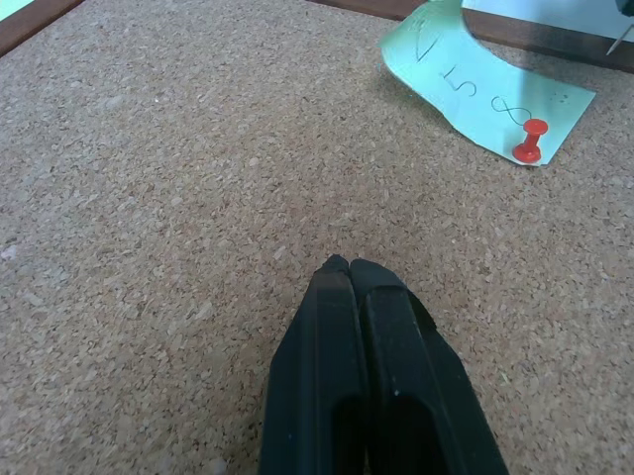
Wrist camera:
* **range to the red pushpin seen at x=530, y=139 (cm):** 12.3
* **the spot at x=580, y=306 observed depth (cm):** 10.1
* **the spot at x=385, y=225 depth (from camera) (cm):** 11.5
* **depth to the spot at x=594, y=73 (cm):** 15.2
* **camera depth of the spot at x=487, y=21 (cm):** 16.8
* **Distance (the spot at x=594, y=73, the red pushpin seen at x=530, y=139) (cm):** 6.1
